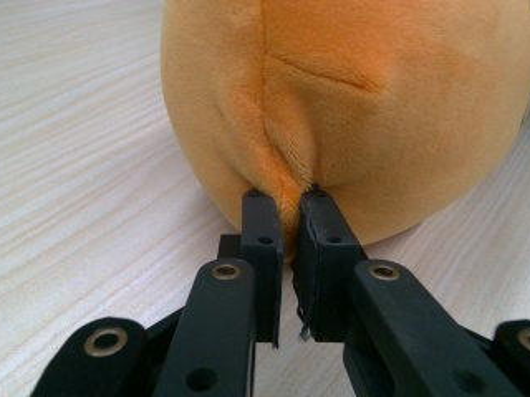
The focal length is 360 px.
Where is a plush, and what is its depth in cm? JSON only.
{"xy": [351, 96], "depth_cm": 9.4}
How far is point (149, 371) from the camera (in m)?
0.061
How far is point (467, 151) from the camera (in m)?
0.113
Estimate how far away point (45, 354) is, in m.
0.115
